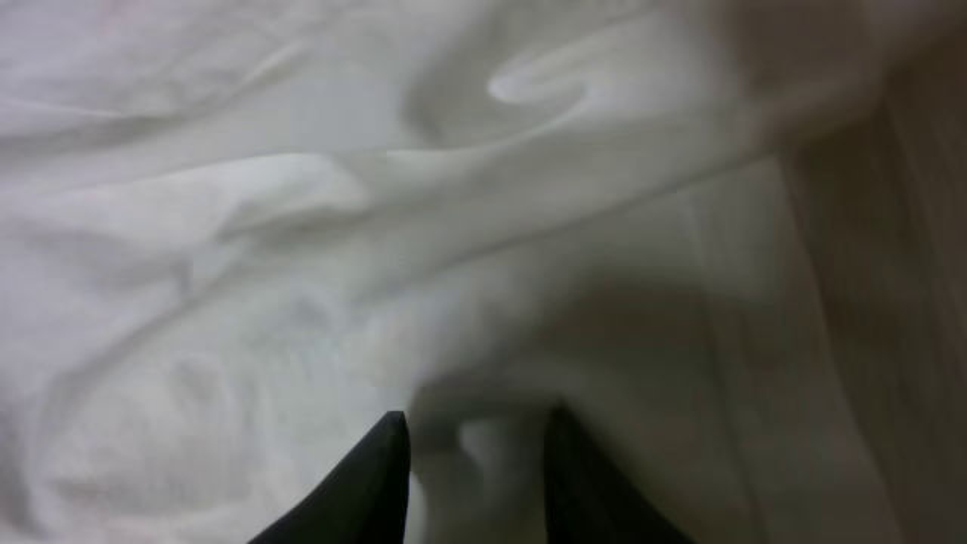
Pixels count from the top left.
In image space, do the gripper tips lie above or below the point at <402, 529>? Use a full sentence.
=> The gripper tips appear above the point at <402, 529> in the camera image.
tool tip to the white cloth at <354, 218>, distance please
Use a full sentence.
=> Distance from the claw tips to the white cloth at <354, 218> is estimated at 5.9 centimetres.
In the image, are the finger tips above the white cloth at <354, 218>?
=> No.
